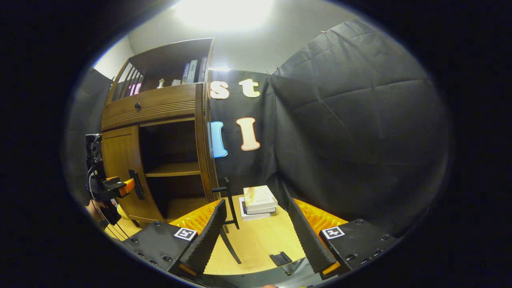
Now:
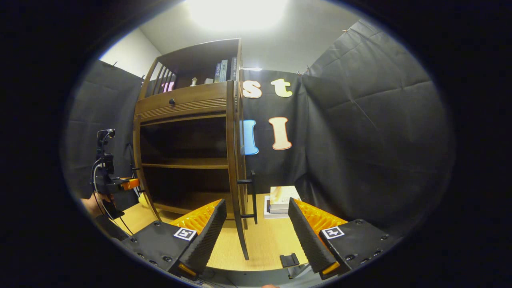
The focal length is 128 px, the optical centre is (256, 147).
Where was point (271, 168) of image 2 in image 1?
[242, 169]
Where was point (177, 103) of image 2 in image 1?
[143, 107]
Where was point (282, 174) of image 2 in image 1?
[253, 174]
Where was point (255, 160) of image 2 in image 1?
[225, 162]
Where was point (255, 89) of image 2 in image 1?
[222, 90]
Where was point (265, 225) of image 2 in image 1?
[245, 227]
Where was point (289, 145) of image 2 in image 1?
[257, 145]
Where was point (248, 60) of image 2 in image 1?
[217, 60]
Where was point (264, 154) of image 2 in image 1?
[233, 155]
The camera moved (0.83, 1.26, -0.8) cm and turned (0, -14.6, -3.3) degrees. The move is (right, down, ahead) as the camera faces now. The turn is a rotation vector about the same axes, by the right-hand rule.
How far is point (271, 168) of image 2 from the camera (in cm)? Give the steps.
Same point in image 1: (242, 169)
Lens distortion: small
Without the rotation = (242, 169) rotated by (0, 14.6, 3.3) degrees = (274, 169)
Parallax in x = 274 − 271 = 3 px, too small to triangulate
Depth ≈ 116.9 cm
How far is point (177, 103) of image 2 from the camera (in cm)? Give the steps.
Same point in image 1: (143, 107)
Lens distortion: too large to triangulate
Depth ≈ 46.2 cm
